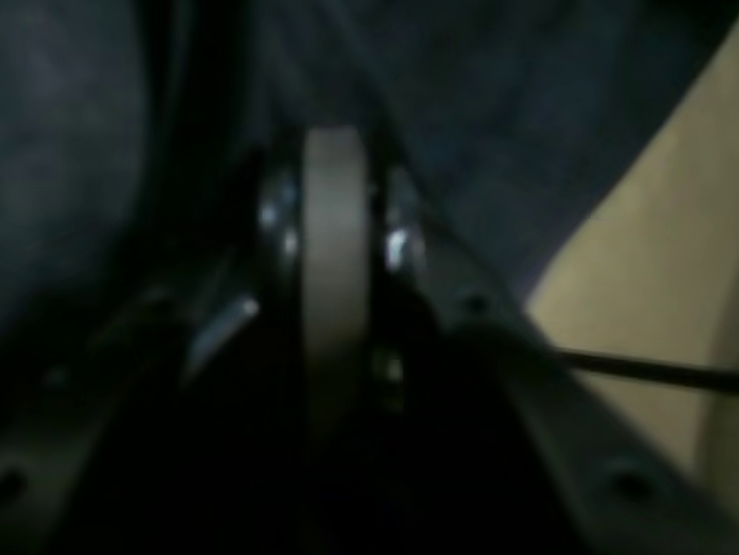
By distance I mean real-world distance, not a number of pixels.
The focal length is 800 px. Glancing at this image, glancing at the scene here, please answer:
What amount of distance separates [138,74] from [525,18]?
8.5 centimetres

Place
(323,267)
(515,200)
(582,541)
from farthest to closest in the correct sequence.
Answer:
1. (515,200)
2. (323,267)
3. (582,541)

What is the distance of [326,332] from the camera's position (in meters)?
0.101

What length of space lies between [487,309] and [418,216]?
0.77 inches

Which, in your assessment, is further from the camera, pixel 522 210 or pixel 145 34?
pixel 522 210

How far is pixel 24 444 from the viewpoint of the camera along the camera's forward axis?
67 mm

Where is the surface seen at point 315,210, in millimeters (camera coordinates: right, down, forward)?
(-7, -9, 99)

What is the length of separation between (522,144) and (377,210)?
0.239 feet

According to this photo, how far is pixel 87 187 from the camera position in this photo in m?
0.114

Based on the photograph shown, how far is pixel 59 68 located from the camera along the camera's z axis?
0.361 feet

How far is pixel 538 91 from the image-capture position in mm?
166

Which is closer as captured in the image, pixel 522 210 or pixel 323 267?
pixel 323 267

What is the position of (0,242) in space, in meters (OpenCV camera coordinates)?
(-0.052, -0.005, 0.109)

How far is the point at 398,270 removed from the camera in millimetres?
95

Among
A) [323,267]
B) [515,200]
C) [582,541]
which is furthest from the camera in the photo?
[515,200]

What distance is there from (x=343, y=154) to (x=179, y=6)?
0.133 ft

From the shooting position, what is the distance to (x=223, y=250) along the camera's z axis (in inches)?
3.78

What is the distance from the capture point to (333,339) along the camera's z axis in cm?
10.1

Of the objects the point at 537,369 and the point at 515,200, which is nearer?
the point at 537,369

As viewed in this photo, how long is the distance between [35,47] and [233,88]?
30 millimetres

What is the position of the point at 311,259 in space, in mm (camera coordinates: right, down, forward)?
(-7, -2, 99)

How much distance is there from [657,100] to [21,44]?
0.136 m

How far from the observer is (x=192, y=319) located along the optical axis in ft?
0.277
